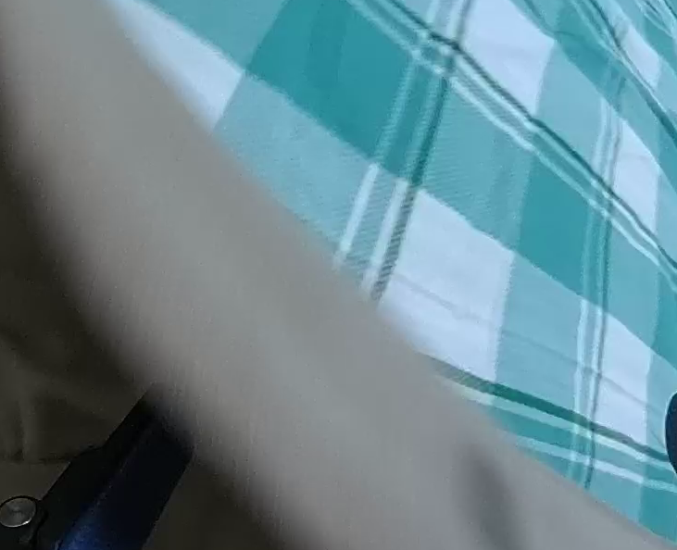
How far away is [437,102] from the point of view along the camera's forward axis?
0.909 feet

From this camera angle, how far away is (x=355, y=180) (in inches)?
9.42

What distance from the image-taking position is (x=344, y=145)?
23.8 cm

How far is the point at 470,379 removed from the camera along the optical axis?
25.7 centimetres

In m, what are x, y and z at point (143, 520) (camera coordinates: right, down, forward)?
(-0.035, 0.043, 0.090)

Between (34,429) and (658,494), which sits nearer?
(34,429)

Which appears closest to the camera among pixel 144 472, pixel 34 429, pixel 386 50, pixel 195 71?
pixel 144 472

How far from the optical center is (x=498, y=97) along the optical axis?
30.9cm

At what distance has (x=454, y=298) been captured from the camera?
261 mm

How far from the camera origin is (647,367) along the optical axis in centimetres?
36.3

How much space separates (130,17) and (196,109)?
45 millimetres

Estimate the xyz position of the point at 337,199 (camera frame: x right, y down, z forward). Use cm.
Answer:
(-0.1, -3.1, 23.2)

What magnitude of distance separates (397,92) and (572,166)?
0.149 meters

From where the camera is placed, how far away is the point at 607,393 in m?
0.322

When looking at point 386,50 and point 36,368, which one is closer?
point 36,368

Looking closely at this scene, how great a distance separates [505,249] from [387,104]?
0.098 m

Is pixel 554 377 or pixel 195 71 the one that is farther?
pixel 554 377

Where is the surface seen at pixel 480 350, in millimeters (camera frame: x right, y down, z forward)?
(66, 36, 264)

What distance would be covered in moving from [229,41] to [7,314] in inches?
5.33

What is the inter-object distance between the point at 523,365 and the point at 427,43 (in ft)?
0.576

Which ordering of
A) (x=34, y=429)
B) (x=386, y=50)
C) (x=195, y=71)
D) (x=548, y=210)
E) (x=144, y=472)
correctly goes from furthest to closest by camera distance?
(x=548, y=210), (x=386, y=50), (x=195, y=71), (x=34, y=429), (x=144, y=472)

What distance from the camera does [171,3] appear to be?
198 mm

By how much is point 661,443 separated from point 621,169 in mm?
211
